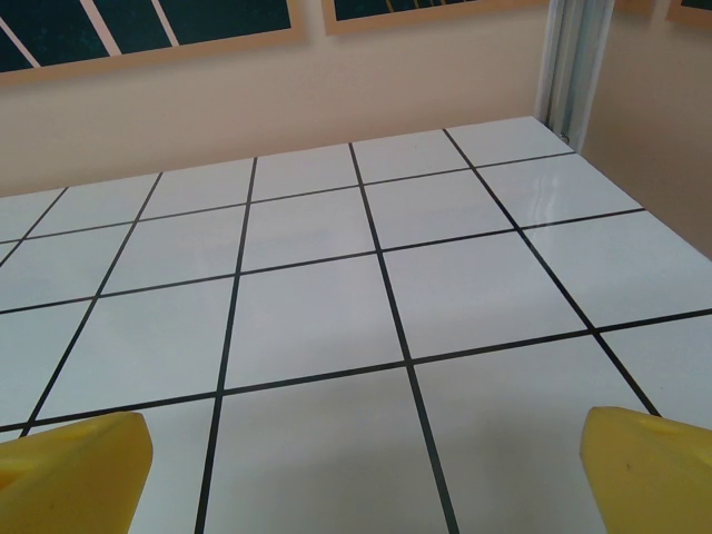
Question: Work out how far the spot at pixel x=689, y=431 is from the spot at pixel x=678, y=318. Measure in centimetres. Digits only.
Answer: 19.2

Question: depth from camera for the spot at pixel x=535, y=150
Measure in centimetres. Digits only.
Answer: 40.1

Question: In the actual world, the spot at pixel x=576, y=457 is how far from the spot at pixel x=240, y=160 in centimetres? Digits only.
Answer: 39.8

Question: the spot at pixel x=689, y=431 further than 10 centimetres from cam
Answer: no

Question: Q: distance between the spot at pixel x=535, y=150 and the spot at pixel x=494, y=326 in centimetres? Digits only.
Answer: 23.0

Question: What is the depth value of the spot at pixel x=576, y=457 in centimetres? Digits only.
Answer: 18.1

